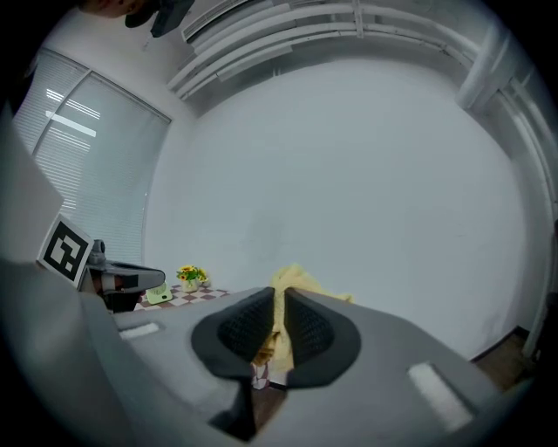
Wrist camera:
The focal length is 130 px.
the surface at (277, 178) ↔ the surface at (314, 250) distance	43.6 cm
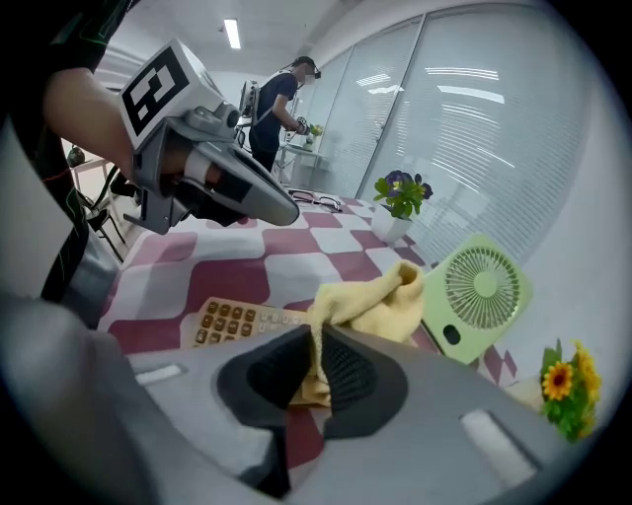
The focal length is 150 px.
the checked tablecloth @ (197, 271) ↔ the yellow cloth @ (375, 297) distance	18.0 cm
